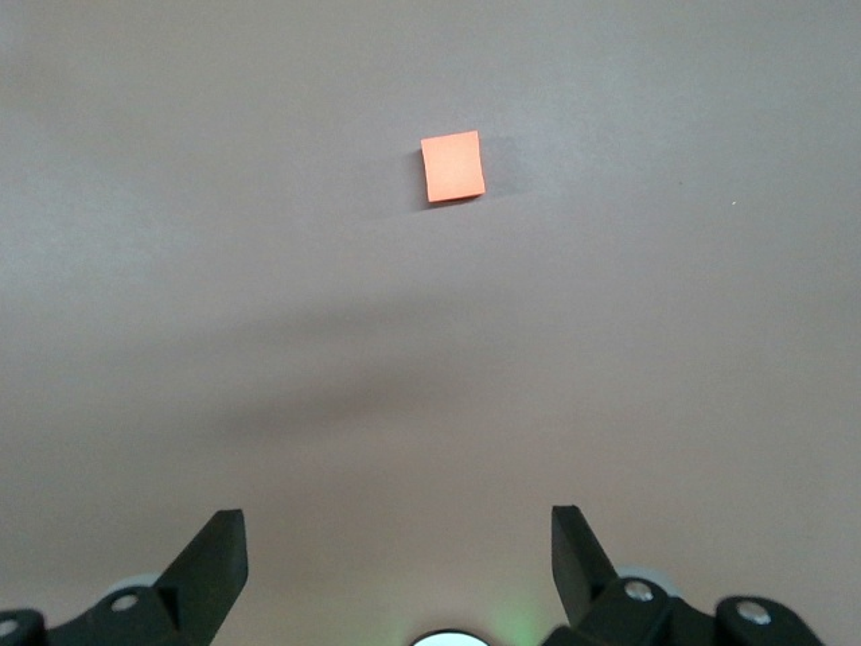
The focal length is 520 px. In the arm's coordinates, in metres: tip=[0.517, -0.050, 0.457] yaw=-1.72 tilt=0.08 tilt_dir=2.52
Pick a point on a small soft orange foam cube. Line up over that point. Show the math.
Small soft orange foam cube: at (452, 155)
Going straight down, the gripper lands at: (435, 302)
Offset right in the picture ≈ 0.020 m
Offset up in the picture ≈ 0.161 m
Picture right, in the arm's axes = (cos(yaw), sin(yaw)) = (cos(-1.72), sin(-1.72)) = (-0.149, -0.989)
Picture up, in the arm's axes = (-sin(yaw), cos(yaw)) = (0.989, -0.149)
Move = offset right × picture right + offset up × picture up = 0.020 × (-0.149, -0.989) + 0.161 × (0.989, -0.149) = (0.156, -0.044) m
New position = tip + move = (0.517, -0.050) + (0.156, -0.044) = (0.673, -0.094) m
Length of the move = √(0.156² + (-0.044)²) = 0.162 m
Lined up before moving (within 0.02 m)? 0.162 ≥ 0.02, so no
